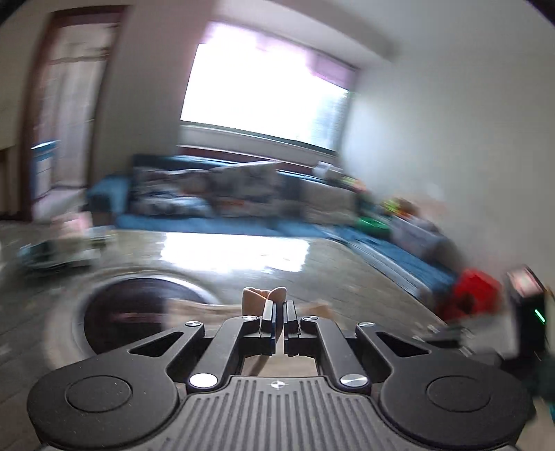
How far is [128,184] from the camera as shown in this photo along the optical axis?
1.61 metres

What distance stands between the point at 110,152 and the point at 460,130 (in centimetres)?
303.6

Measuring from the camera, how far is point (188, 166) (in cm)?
193.0

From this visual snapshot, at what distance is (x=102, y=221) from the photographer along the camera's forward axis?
1159 mm

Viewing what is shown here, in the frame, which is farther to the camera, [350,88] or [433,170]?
[350,88]

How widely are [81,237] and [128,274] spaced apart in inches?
5.41

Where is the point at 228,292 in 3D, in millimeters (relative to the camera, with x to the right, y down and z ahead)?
(-92, 86, 460)

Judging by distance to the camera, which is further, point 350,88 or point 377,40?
point 350,88

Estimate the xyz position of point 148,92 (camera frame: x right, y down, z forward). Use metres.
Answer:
(-1.057, -1.240, 1.635)

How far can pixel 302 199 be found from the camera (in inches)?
95.16

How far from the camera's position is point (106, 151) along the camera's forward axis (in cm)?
167.0

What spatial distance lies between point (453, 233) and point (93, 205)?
8.630 feet

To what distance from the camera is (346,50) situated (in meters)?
2.48

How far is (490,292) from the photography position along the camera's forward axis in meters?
1.27

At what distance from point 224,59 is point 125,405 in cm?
318.7

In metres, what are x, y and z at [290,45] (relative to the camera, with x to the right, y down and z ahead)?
(0.143, -2.488, 2.502)

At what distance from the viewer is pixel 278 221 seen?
209.7cm

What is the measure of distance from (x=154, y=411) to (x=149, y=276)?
0.45 m

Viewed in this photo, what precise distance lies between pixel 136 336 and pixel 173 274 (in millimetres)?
181

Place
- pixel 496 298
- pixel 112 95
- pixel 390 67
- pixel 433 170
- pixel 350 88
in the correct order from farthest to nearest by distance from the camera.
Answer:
pixel 350 88, pixel 390 67, pixel 433 170, pixel 112 95, pixel 496 298

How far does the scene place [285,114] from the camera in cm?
292.0

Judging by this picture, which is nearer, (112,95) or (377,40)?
(112,95)

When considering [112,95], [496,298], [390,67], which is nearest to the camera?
[496,298]
